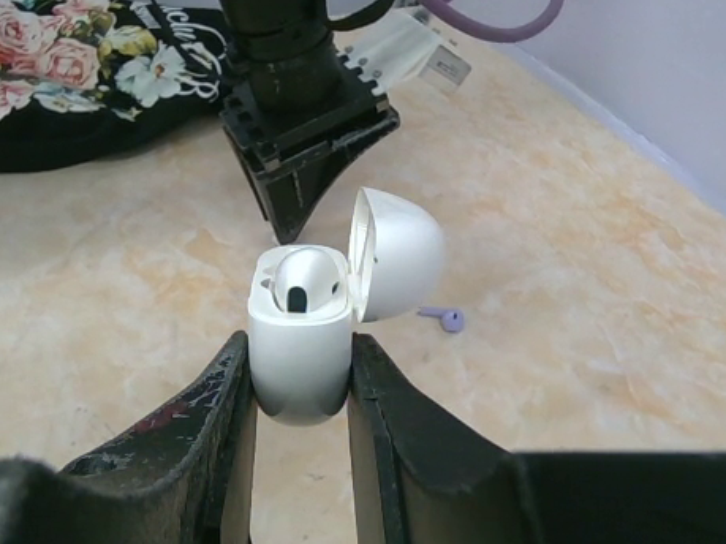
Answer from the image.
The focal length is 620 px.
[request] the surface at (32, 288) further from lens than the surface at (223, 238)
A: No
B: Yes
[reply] A: No
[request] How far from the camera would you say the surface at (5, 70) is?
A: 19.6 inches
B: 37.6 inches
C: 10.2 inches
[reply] A: 19.6 inches
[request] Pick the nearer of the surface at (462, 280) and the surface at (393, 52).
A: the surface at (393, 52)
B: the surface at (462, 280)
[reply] A: the surface at (393, 52)
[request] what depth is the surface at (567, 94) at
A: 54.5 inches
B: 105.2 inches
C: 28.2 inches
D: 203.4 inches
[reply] C: 28.2 inches
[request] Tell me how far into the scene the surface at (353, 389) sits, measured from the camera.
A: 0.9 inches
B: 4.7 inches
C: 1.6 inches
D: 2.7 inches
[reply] B: 4.7 inches
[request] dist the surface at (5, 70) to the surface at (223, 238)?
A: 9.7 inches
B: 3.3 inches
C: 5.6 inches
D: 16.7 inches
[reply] A: 9.7 inches
